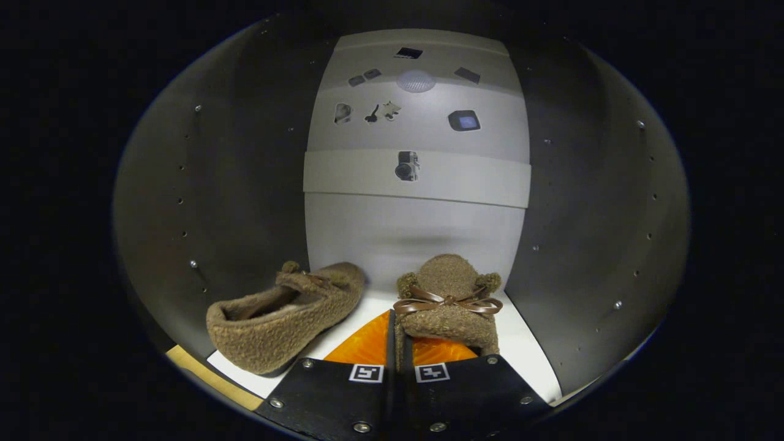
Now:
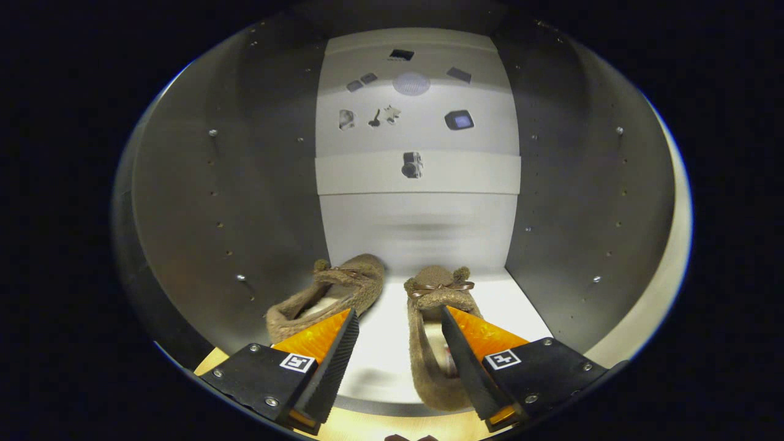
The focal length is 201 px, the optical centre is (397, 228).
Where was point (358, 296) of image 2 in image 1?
[319, 308]
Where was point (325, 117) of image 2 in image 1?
[322, 110]
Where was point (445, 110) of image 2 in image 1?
[449, 109]
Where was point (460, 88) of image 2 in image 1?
[468, 88]
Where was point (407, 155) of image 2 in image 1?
[402, 155]
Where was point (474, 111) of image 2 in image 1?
[481, 112]
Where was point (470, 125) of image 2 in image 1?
[476, 126]
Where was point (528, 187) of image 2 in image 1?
[538, 198]
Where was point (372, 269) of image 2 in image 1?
[346, 280]
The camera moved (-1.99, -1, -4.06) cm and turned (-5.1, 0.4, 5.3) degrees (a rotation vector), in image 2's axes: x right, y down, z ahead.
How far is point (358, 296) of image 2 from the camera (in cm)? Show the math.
In image 1: (319, 308)
Lens distortion: too large to triangulate
Depth ≈ 20.6 cm
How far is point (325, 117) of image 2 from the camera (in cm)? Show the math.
In image 1: (322, 110)
Lens distortion: too large to triangulate
Depth ≈ 27.5 cm
